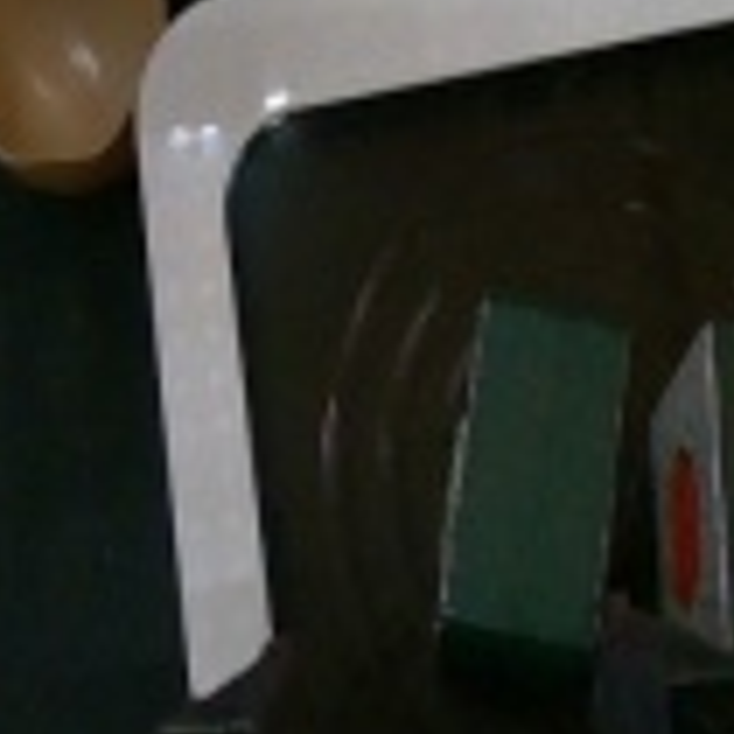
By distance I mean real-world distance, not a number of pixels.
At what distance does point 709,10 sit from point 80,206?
0.130m

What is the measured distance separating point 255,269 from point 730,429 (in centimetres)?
8.8

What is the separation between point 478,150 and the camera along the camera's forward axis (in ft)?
0.666

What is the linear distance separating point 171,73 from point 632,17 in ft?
0.282

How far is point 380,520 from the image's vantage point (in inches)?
7.36

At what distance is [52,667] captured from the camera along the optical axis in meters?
0.212

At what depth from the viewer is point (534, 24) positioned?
206 millimetres

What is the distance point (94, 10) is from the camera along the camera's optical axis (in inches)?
8.98

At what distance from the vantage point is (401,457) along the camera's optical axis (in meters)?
0.190

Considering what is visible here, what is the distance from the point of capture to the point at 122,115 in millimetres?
229

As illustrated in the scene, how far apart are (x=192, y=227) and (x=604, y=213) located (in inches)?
2.94

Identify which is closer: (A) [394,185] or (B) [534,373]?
(B) [534,373]

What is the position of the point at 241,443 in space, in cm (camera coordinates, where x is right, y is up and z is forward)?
(-2.1, -1.0, 18.8)

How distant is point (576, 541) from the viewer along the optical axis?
0.508 ft

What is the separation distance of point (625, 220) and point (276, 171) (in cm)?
6.4

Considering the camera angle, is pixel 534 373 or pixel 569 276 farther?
pixel 569 276

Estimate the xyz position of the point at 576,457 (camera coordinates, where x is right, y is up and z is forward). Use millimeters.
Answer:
(31, -10, 158)

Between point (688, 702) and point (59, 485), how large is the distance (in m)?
0.146

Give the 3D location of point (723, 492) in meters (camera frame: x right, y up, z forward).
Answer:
(0.049, -0.013, 0.147)

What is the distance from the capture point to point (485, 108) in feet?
0.672
